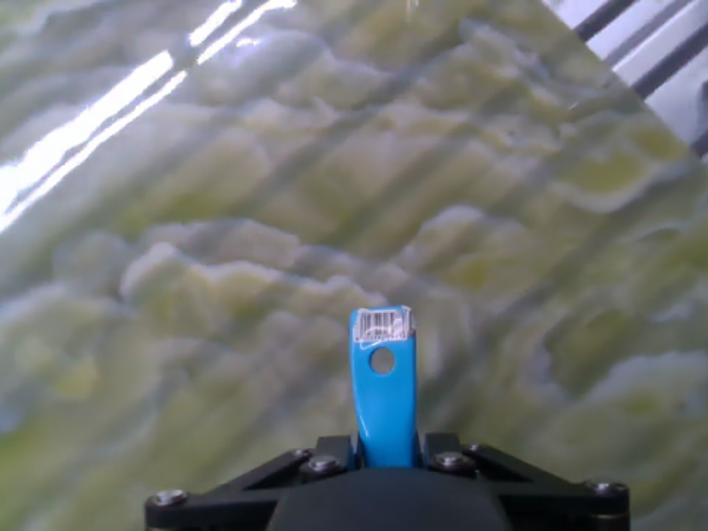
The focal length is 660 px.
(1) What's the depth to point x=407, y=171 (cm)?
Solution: 30.7 centimetres
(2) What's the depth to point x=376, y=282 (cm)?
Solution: 30.0 centimetres
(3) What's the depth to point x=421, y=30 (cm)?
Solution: 31.8 centimetres
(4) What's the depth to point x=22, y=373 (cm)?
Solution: 30.1 centimetres
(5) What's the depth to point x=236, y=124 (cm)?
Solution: 31.5 centimetres
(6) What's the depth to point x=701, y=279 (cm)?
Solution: 29.2 centimetres
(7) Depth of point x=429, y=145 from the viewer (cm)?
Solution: 30.9 centimetres
